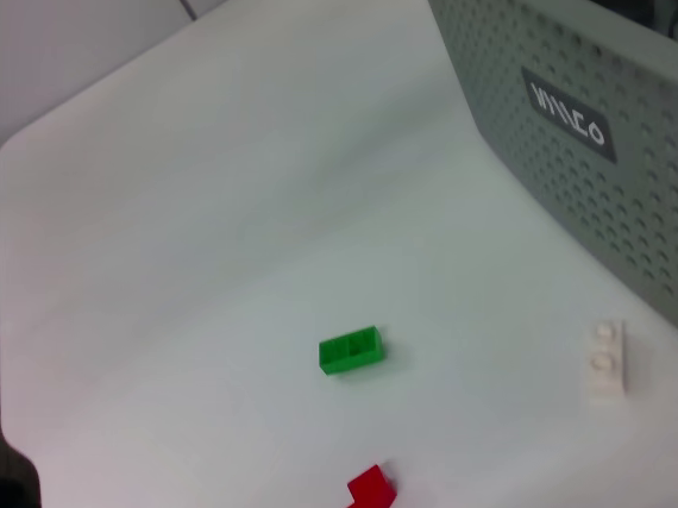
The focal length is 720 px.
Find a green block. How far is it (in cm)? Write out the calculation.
Location: (350, 349)
Edges: (319, 362), (382, 341)
Size in the image = sqrt((382 - 319)^2 + (362 - 341)^2) = 66 px
Physical size ≈ 3.5 cm
Distance from the camera = focal length * physical size / size in the image = 720 * 3.5 / 66 = 38.2 cm
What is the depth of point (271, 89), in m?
0.59
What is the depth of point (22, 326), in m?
0.52
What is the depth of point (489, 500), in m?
0.30
